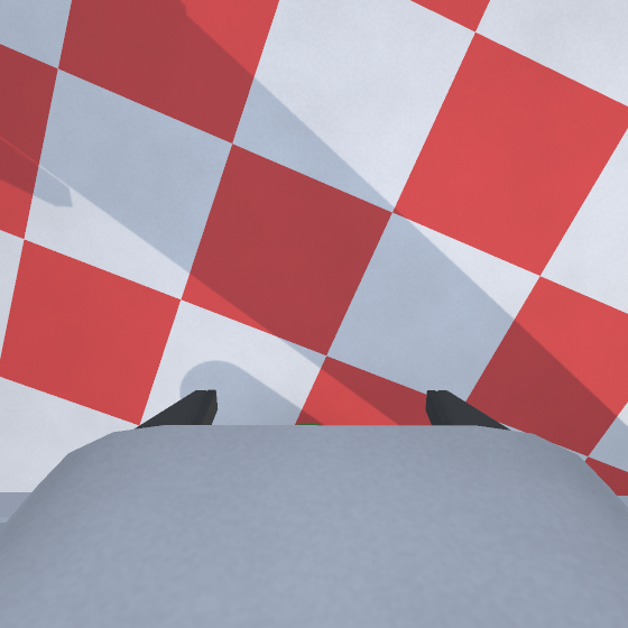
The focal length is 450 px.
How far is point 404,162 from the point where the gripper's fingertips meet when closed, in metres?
0.081

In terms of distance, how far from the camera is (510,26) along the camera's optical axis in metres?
0.132

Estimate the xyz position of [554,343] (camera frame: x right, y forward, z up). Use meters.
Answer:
(0.087, 0.163, -0.011)

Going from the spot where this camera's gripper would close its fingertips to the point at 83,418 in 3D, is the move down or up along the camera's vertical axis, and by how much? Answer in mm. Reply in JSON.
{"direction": "down", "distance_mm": 20}

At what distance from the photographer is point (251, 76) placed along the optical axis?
0.137 m

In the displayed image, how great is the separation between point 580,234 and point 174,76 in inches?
5.51

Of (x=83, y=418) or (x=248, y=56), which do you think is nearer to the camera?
(x=248, y=56)

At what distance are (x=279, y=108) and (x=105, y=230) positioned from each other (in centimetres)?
7.1

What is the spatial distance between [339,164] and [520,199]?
60mm

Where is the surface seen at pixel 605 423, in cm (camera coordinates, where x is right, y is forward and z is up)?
(11.2, 17.4, -4.2)

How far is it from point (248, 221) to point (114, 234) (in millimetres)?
46

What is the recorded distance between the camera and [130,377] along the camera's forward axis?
0.171 meters

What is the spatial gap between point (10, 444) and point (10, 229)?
8.8cm

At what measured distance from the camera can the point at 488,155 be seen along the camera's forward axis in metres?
0.143

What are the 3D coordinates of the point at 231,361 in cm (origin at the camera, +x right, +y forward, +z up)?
(-3.1, 16.8, -1.8)

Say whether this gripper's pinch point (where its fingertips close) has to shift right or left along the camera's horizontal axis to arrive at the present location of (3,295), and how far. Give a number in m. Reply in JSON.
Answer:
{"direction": "left", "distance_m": 0.113}

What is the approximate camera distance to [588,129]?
14.0cm

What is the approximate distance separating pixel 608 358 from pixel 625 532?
14.4cm

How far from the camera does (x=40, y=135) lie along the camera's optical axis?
144 mm

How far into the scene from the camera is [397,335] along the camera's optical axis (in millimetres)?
163

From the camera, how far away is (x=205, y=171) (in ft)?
0.480

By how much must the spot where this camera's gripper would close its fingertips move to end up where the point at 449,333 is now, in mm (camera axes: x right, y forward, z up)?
(47, 50, 14)

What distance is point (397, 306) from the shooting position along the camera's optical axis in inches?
6.30
